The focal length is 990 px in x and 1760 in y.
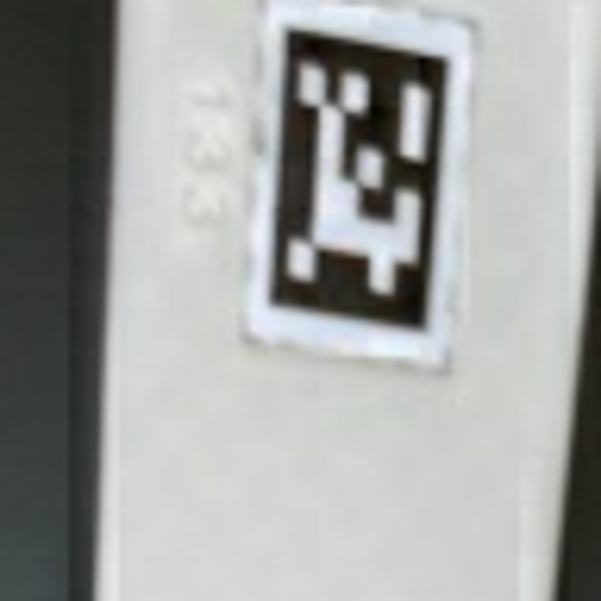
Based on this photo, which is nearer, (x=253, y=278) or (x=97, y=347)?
(x=253, y=278)

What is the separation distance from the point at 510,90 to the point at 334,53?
0.021 metres

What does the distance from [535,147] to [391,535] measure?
0.109 ft

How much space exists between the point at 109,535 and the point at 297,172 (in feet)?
0.115

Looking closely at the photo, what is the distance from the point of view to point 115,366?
12.4 centimetres

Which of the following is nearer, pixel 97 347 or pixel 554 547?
pixel 554 547

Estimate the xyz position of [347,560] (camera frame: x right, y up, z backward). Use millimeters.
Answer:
(6, -19, -127)

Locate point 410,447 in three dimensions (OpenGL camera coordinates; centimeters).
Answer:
(1.4, -1.0, -12.4)

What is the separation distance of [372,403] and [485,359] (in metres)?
0.014

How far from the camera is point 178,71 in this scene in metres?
0.118

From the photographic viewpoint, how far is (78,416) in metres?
0.160

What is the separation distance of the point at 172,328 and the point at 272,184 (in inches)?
0.62

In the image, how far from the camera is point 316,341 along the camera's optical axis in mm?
122

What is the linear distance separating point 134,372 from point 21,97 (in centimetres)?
4.1

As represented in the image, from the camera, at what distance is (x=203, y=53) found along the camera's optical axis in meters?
0.118

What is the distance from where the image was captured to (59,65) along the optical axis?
0.495 feet

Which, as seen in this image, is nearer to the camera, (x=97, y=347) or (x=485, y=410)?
(x=485, y=410)

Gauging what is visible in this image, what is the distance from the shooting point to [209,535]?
0.416 ft

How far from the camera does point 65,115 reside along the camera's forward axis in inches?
5.99

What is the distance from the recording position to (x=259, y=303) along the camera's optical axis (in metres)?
0.122

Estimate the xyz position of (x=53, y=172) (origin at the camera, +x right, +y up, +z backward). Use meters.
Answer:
(-0.036, 0.011, -0.154)
